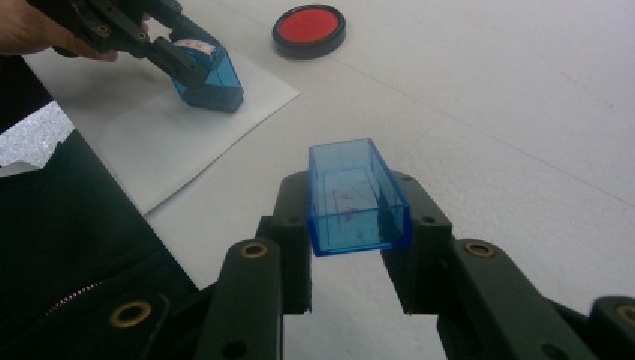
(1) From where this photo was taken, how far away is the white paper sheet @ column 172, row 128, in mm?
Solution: Close to 264 mm.
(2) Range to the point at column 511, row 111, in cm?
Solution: Around 22.8 cm.
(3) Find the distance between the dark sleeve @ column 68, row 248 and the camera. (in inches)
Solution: Close to 8.8 in.
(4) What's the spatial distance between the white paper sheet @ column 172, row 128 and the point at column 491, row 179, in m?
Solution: ~0.238 m
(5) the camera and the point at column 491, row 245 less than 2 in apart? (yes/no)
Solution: no
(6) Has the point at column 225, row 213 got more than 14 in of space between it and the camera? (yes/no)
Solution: no
